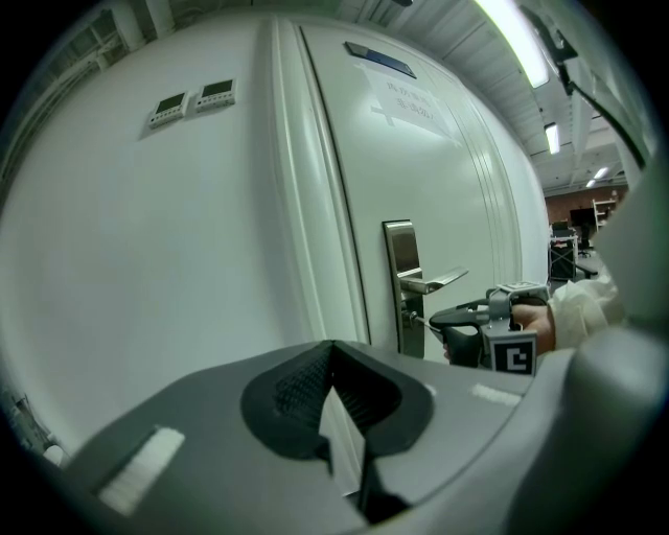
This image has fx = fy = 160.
Give a pixel on the lock plate, and its distance along the optical axis in centimetres.

x=399, y=251, 28 cm

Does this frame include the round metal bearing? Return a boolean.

false

Give a pixel on a key, and its distance along the optical axis in centimetres.

x=416, y=318, 30 cm

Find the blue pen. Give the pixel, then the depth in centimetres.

This image doesn't seem to have a blue pen in it.

